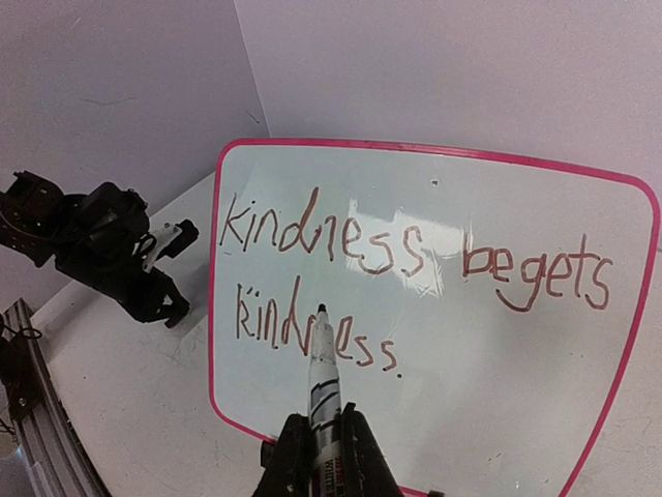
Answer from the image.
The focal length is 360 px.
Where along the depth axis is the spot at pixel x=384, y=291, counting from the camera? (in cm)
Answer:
24.8 centimetres.
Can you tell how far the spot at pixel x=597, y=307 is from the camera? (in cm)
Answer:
18.6 centimetres.
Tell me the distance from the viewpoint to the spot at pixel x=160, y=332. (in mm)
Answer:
479 millimetres.
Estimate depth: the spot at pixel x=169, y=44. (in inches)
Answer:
25.0 inches.
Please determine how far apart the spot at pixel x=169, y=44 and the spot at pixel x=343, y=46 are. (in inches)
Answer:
14.8 inches.
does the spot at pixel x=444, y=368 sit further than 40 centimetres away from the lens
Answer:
No.
